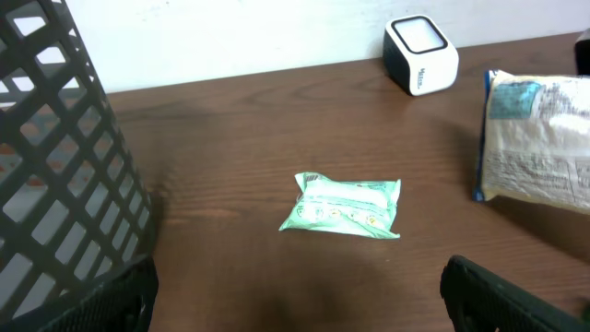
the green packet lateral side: right
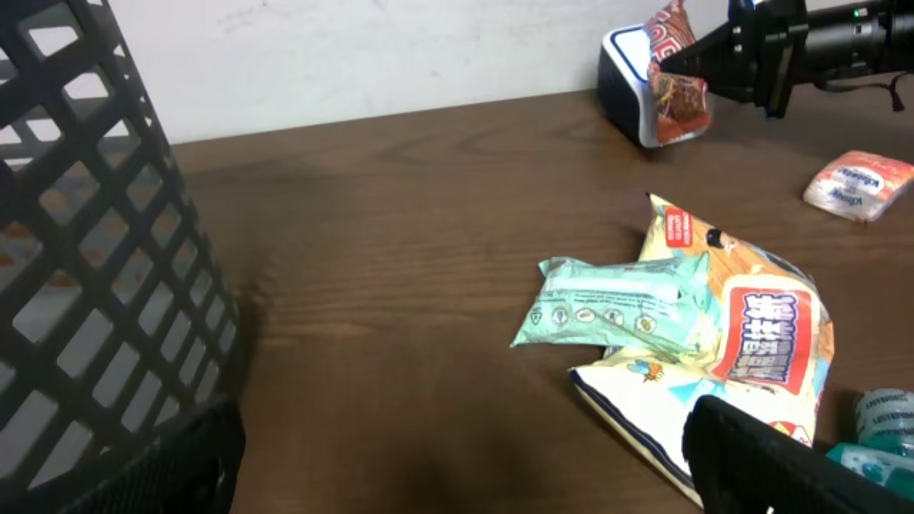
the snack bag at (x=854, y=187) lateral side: right
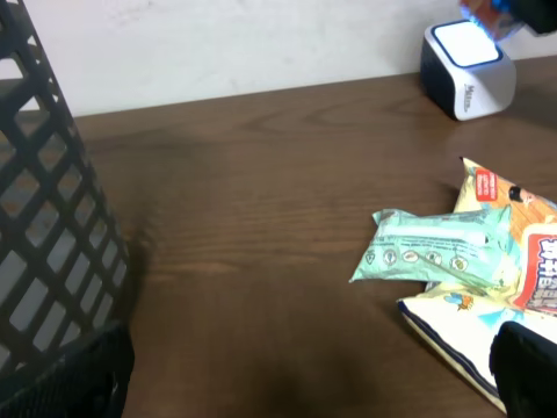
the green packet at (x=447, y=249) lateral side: right
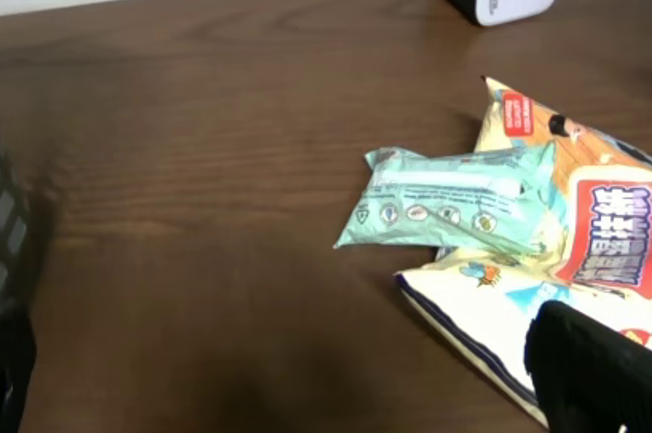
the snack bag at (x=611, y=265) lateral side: right
